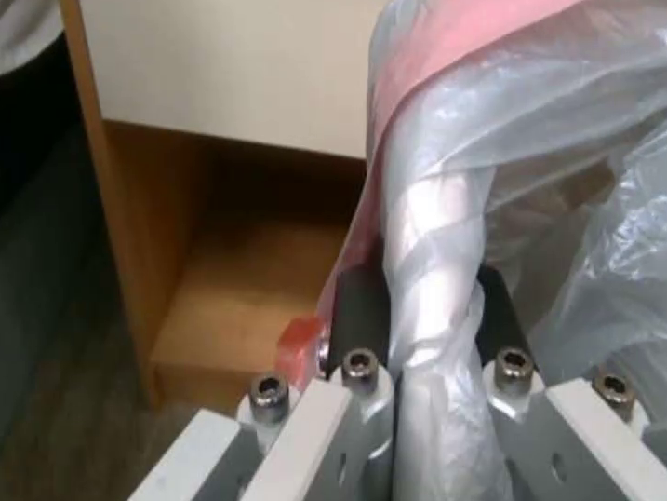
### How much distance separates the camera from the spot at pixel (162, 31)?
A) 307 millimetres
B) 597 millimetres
A

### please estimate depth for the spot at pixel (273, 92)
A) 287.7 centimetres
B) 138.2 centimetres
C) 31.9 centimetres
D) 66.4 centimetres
C

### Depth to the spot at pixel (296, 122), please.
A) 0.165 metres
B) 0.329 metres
B

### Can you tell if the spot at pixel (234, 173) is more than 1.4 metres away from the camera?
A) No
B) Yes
A

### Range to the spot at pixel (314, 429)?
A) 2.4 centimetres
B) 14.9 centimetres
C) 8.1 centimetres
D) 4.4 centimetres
C

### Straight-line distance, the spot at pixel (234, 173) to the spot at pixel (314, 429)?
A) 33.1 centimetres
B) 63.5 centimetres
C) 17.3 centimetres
B

